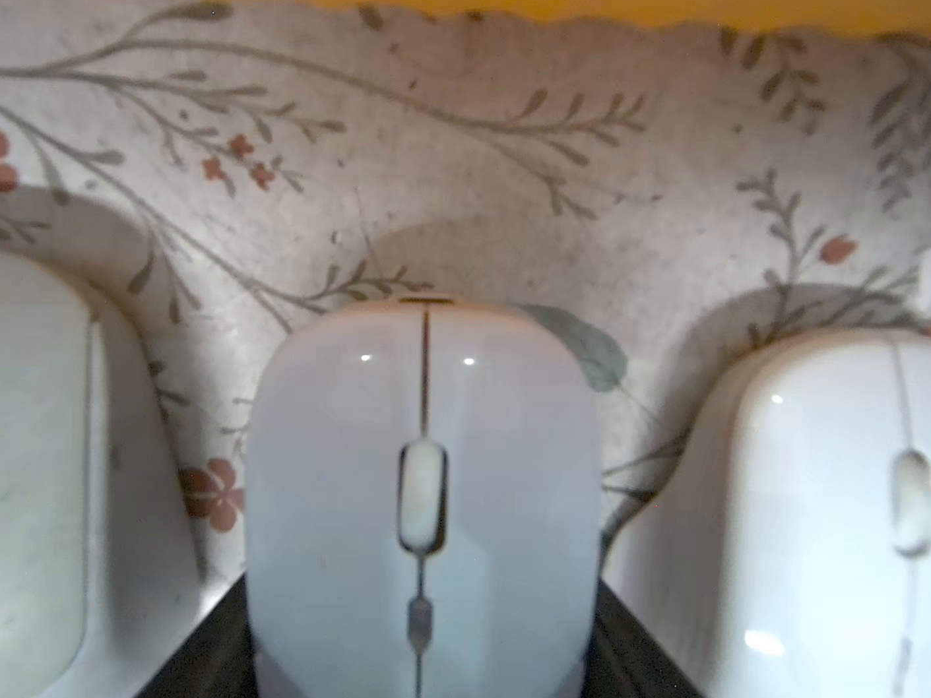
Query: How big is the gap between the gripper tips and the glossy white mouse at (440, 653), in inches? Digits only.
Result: 1.0
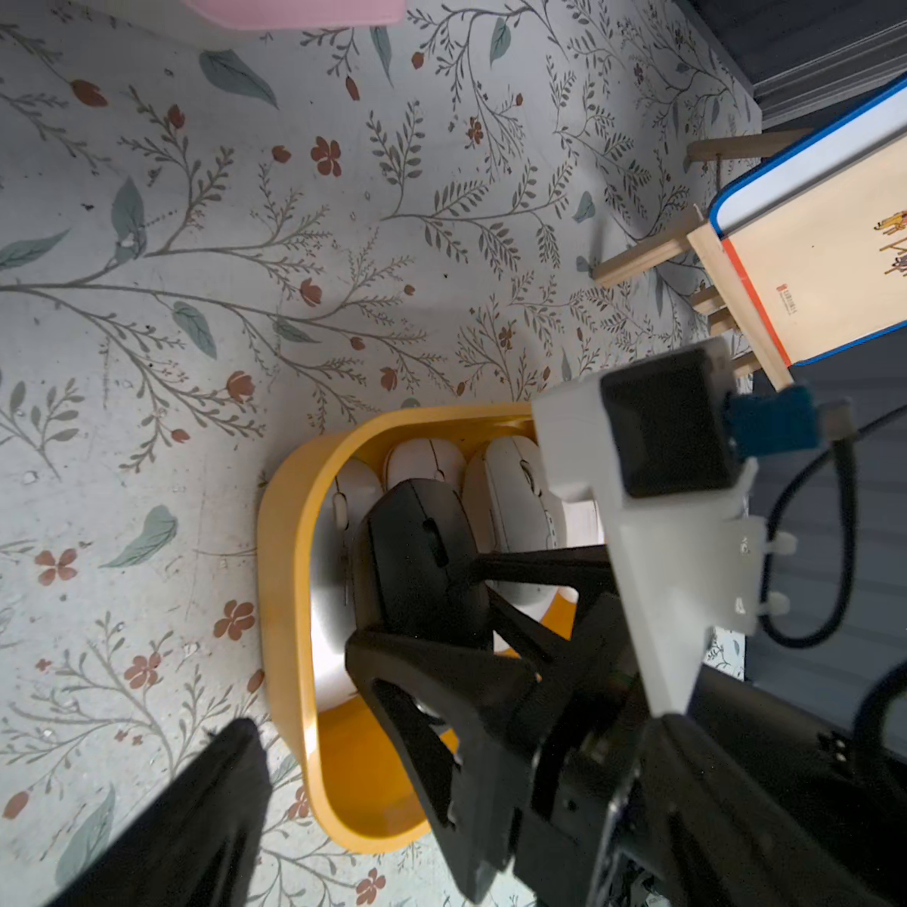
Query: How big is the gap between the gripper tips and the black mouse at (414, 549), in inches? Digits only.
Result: 3.5
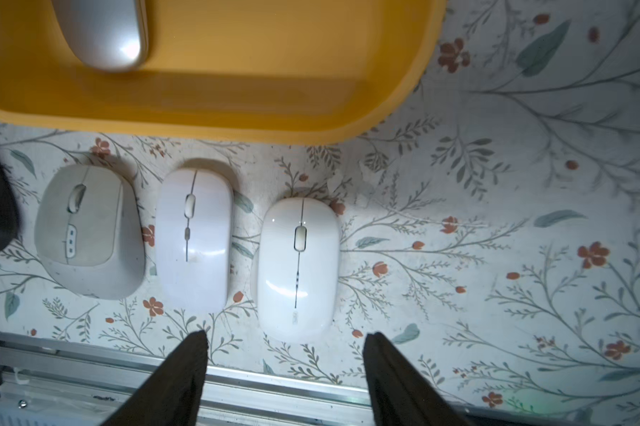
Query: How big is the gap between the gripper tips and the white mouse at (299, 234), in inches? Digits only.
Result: 3.1
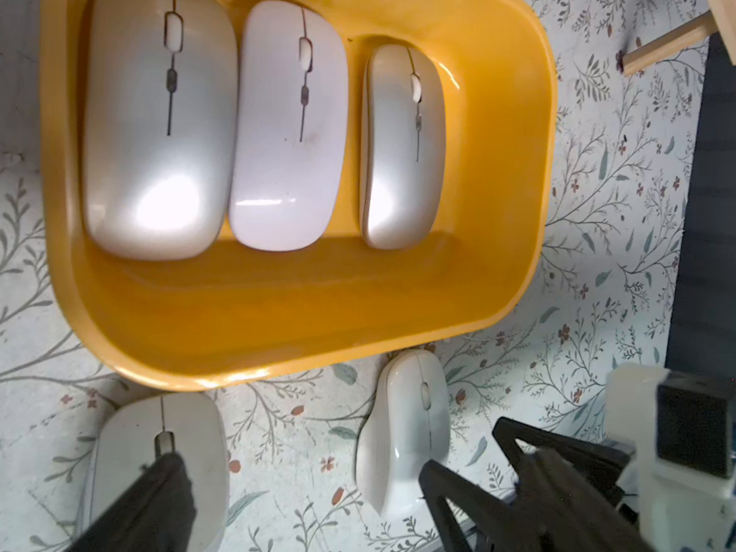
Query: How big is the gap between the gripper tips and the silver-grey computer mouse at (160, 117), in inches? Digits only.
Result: 5.3
